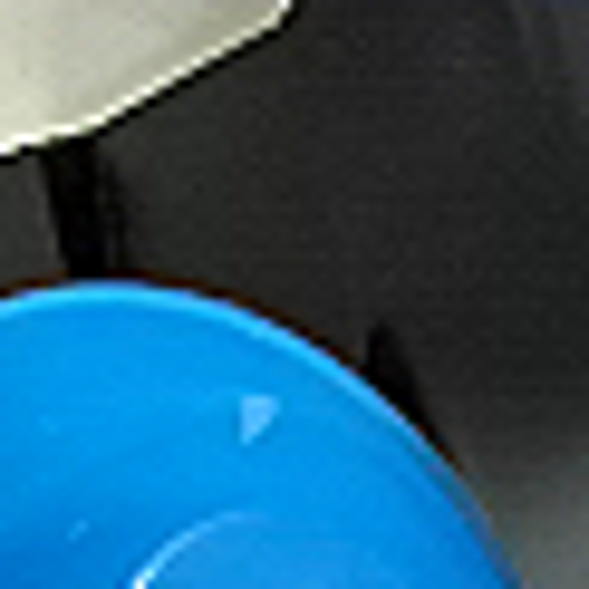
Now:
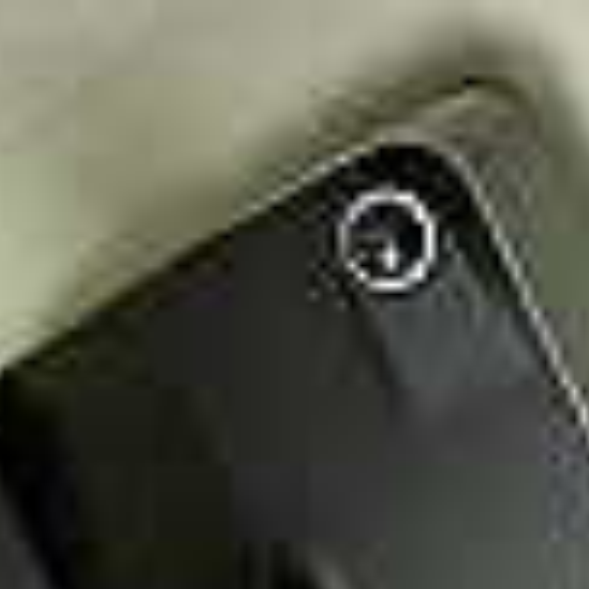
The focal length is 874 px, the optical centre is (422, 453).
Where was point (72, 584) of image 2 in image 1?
hidden
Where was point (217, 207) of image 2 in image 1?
hidden
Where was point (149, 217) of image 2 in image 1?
hidden
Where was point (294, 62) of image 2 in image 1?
out of view
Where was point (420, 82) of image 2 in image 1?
out of view
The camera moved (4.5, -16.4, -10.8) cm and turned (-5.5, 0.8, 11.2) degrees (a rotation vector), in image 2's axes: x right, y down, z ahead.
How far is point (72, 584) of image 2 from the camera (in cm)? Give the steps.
Same point in image 1: hidden, so can't triangulate
Depth ~ 65.9 cm
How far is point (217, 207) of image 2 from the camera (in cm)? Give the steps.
Same point in image 1: hidden, so can't triangulate
Depth ~ 82.0 cm
